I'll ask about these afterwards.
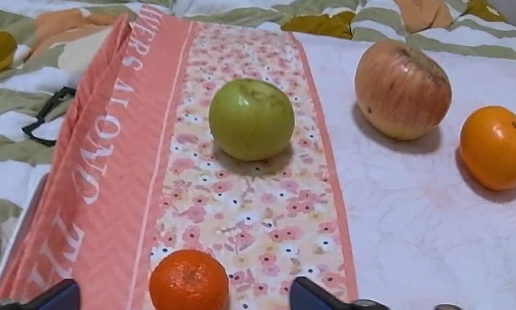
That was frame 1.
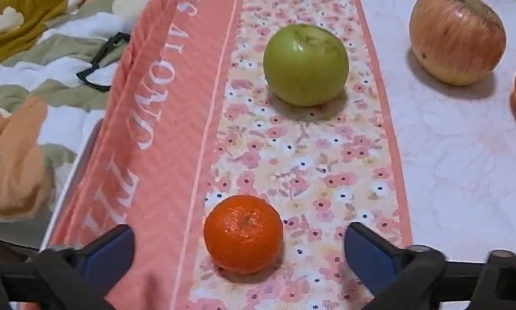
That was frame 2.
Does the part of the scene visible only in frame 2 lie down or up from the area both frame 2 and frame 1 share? down
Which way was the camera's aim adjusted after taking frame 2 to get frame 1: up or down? up
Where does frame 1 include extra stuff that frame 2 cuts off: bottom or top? top
